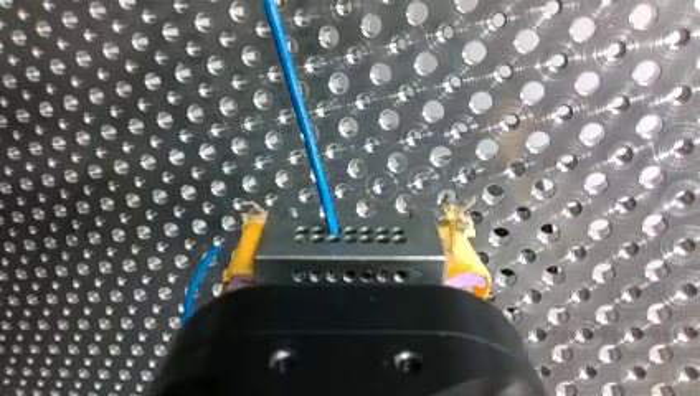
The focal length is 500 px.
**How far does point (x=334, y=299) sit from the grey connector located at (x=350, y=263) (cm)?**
1.9 cm

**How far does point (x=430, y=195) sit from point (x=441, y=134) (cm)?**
2.9 cm

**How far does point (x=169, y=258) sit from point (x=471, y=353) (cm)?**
25.5 cm

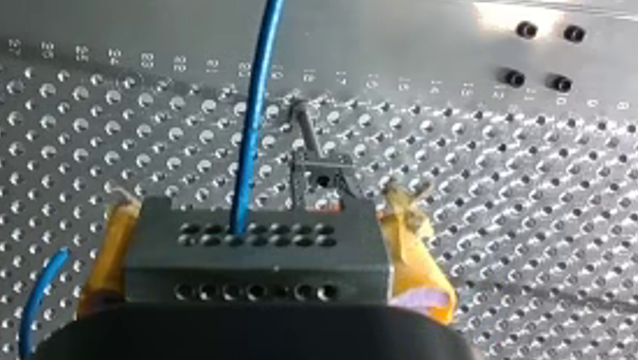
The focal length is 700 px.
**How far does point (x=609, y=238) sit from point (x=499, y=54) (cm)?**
16.5 cm

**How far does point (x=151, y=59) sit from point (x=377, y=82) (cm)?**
14.8 cm

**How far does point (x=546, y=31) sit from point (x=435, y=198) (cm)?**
13.3 cm

